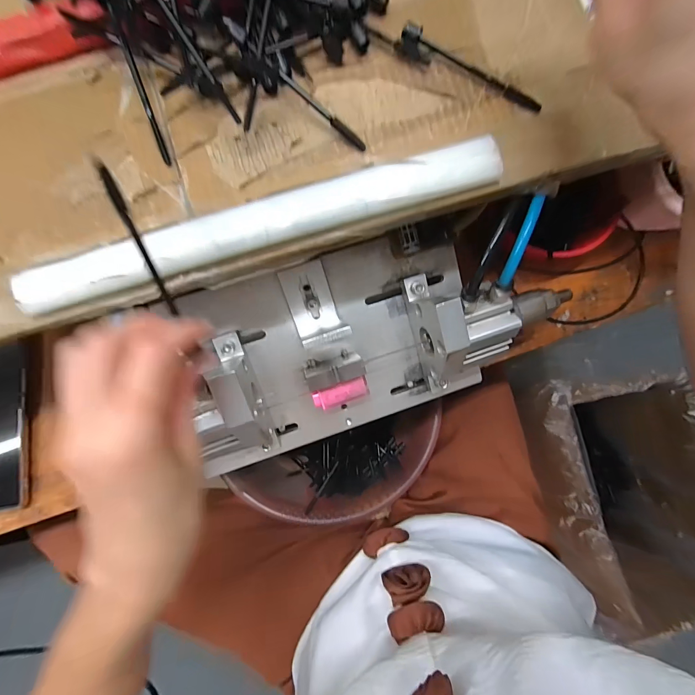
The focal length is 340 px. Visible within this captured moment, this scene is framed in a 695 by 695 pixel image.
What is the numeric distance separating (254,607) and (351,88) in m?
0.551

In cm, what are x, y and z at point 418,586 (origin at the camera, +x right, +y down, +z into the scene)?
(6.6, 22.1, 31.7)

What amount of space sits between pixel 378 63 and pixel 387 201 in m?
0.099

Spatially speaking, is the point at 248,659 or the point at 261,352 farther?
the point at 248,659

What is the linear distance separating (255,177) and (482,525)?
43.6 centimetres

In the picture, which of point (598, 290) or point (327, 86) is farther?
point (598, 290)

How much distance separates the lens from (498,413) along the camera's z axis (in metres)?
0.493

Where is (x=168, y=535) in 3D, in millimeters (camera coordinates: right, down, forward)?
(-84, 89, 162)

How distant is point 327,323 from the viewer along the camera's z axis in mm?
297

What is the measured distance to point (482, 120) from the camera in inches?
8.73

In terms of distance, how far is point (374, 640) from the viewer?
0.323 meters

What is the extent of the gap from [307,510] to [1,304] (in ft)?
1.381

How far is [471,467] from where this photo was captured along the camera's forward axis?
47.7 centimetres

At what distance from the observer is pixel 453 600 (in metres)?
0.325

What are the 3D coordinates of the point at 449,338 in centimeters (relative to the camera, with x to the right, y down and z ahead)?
(7.6, -0.7, 25.5)

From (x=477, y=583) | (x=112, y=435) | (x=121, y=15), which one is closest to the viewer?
(x=112, y=435)

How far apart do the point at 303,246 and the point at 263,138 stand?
0.248ft

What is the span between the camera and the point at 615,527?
89.5 centimetres

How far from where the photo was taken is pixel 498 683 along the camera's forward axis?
0.664ft

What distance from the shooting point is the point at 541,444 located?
2.135 feet

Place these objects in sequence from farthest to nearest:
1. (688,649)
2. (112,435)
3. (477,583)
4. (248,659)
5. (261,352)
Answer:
(688,649), (248,659), (477,583), (261,352), (112,435)

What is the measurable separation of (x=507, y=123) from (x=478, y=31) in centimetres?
6.8

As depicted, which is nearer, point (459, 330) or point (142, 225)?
point (142, 225)
